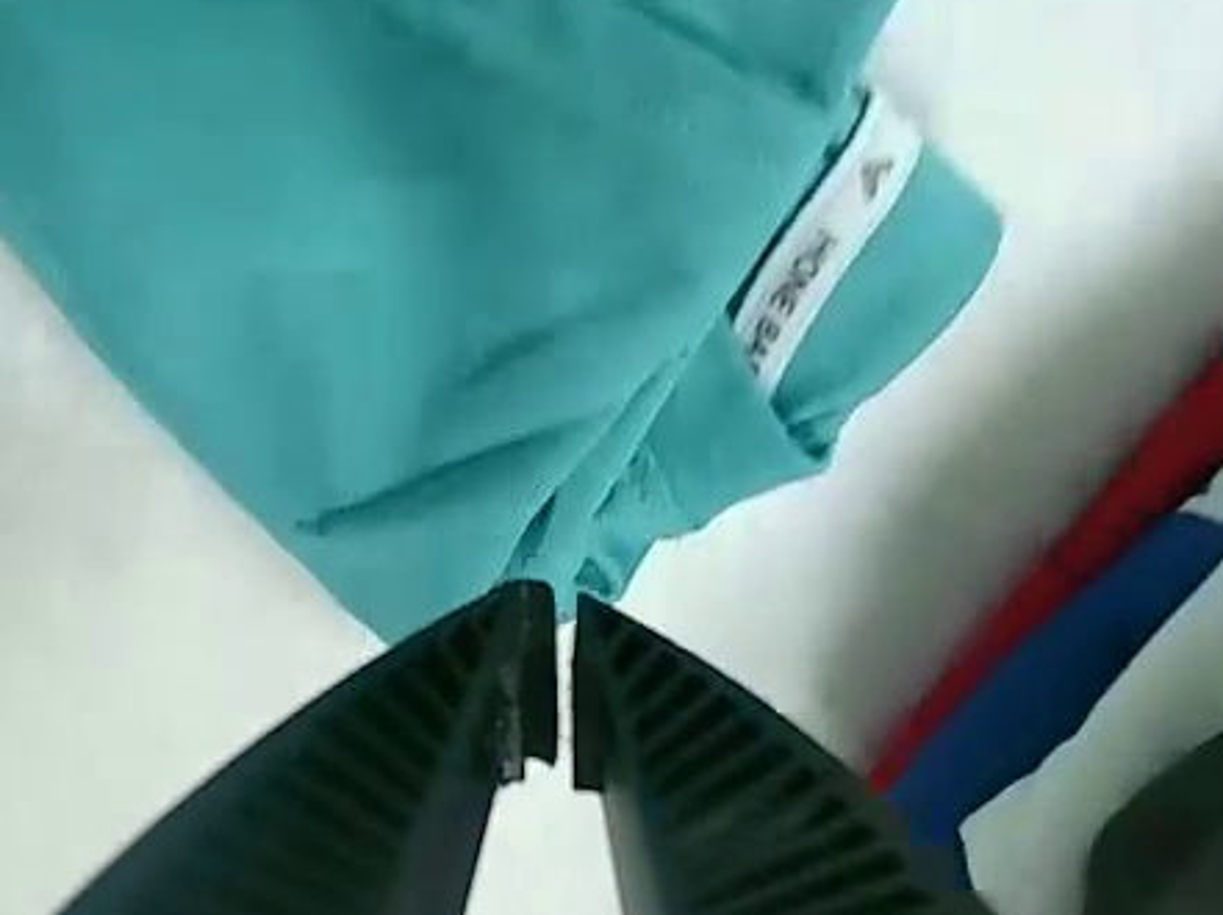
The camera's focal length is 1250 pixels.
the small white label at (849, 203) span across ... 1.1cm
